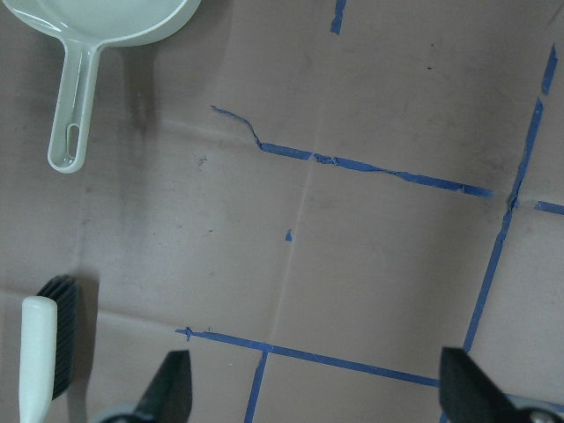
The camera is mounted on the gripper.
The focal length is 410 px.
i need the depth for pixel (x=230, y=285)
roughly 19.5 inches
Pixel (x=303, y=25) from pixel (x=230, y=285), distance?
roughly 12.1 inches
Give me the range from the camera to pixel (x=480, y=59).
roughly 17.3 inches
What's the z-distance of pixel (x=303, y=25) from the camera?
roughly 17.5 inches
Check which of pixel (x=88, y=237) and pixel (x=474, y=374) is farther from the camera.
pixel (x=88, y=237)
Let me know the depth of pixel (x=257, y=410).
roughly 20.5 inches
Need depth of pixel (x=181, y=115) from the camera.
roughly 18.3 inches
